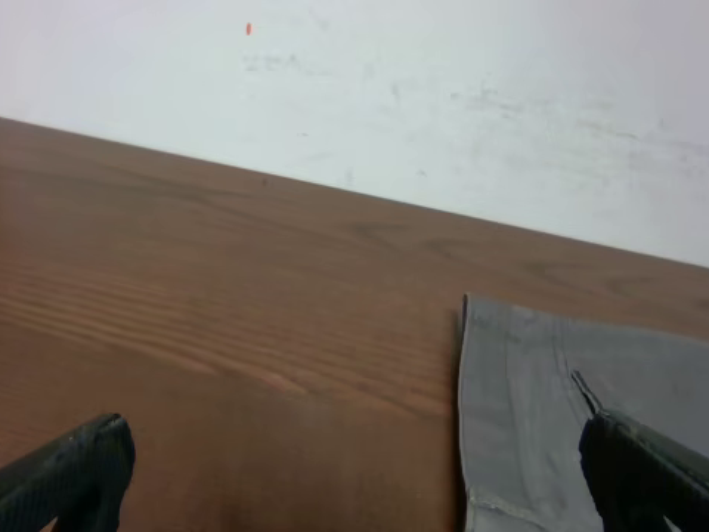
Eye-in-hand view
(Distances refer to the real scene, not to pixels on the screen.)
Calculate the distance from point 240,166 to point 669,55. 50.5 centimetres
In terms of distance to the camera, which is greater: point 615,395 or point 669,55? point 669,55
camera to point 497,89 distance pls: 53.5 centimetres
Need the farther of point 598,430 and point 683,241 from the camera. point 683,241
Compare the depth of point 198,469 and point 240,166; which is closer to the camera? point 198,469
